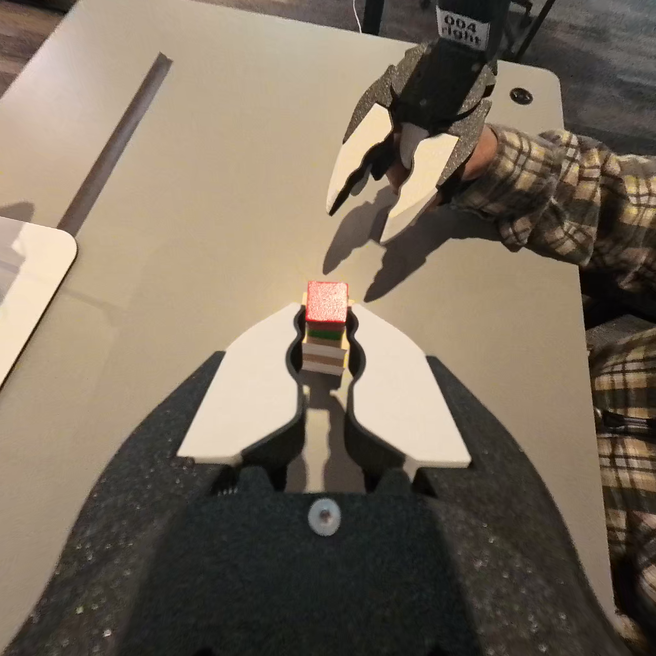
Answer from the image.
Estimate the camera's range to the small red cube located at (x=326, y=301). around 13.3 cm
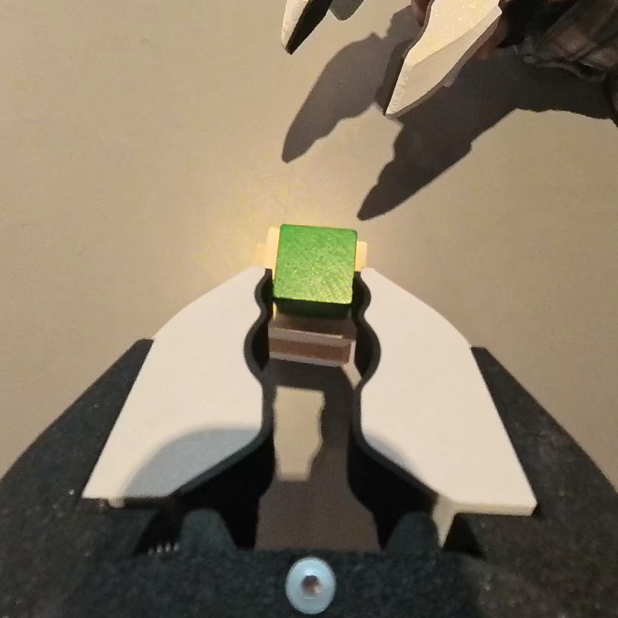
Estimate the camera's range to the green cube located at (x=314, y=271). around 12.7 cm
